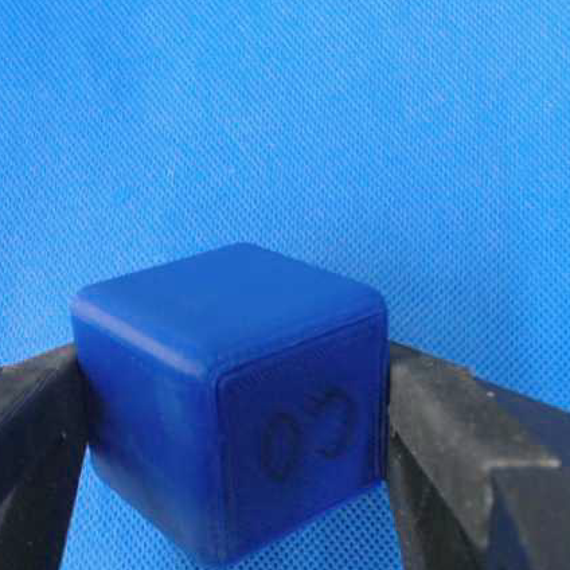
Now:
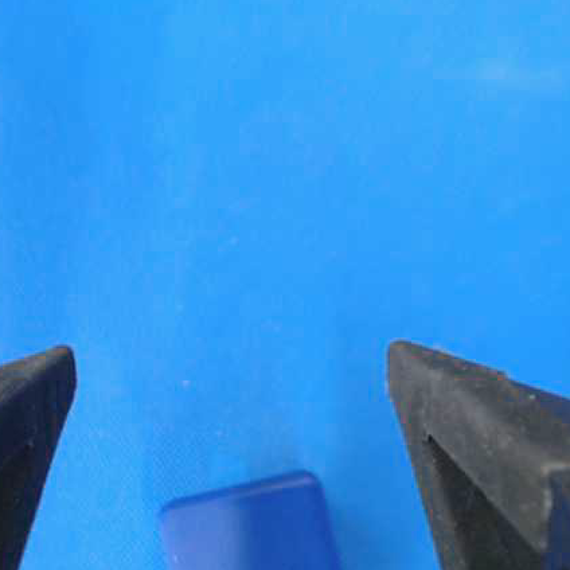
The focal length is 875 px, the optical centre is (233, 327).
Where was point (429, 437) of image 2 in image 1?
on the gripper
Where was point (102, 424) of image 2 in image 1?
hidden
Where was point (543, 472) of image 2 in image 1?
on the gripper
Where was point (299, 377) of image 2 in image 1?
hidden
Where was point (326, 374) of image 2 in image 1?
hidden
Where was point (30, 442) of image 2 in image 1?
on the gripper
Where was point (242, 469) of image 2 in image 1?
hidden
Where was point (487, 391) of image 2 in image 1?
on the gripper
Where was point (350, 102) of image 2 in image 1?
out of view
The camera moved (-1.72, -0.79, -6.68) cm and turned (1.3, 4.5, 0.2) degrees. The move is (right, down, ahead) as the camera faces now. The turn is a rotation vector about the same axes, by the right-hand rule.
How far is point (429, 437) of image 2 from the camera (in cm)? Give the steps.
Match in image 1: it moves with the camera, so can't triangulate
Depth by eye ≈ 13.4 cm
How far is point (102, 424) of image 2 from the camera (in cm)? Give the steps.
Match in image 1: hidden, so can't triangulate
Depth by eye ≈ 25.1 cm
